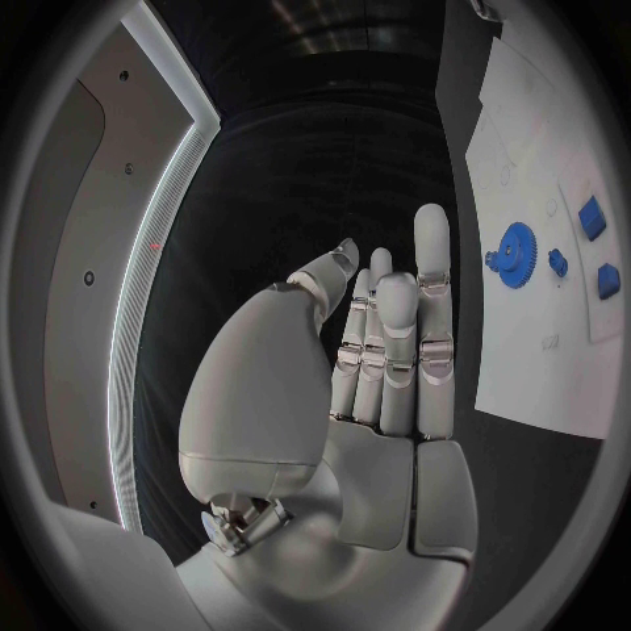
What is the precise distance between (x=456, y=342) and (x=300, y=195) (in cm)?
64.8

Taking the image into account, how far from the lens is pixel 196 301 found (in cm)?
75.8

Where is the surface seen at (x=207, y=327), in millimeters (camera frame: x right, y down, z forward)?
(-489, 39, 699)

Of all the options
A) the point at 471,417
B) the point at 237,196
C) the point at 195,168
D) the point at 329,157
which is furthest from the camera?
the point at 195,168

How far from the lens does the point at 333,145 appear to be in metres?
0.641

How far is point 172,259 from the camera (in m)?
0.942

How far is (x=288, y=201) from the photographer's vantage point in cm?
65.6

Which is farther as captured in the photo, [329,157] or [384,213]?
[329,157]

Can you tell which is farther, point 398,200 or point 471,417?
point 398,200

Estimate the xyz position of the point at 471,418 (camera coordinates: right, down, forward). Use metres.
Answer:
(0.230, 0.123, 0.195)

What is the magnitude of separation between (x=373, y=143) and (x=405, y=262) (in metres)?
0.449

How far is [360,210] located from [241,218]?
53.8cm

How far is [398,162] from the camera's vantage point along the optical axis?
0.532 meters

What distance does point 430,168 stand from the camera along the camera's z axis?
1.607ft

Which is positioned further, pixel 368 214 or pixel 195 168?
pixel 195 168

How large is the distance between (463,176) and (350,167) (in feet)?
1.369

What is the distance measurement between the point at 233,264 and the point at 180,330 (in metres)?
0.433

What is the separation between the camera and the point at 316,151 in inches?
26.09

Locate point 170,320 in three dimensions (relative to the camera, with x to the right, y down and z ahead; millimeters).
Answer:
(-857, 15, 830)

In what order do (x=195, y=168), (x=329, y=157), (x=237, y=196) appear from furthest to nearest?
1. (x=195, y=168)
2. (x=237, y=196)
3. (x=329, y=157)

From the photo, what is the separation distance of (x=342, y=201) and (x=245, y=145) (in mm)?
825

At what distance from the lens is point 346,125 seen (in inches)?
25.37

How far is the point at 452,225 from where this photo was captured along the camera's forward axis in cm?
44.5
